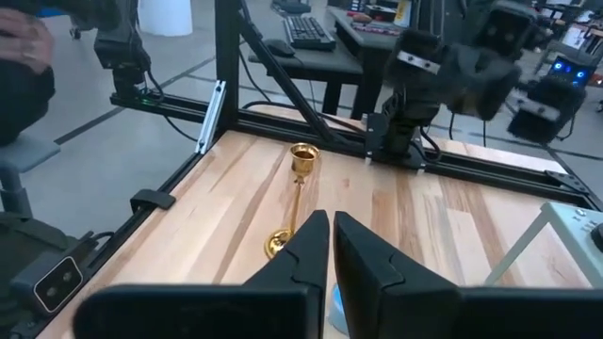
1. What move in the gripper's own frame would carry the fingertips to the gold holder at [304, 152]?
left 1.0 centimeters; down 4.2 centimeters; forward 22.6 centimeters
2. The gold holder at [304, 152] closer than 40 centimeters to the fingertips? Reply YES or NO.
YES
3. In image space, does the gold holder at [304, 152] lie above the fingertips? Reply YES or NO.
YES
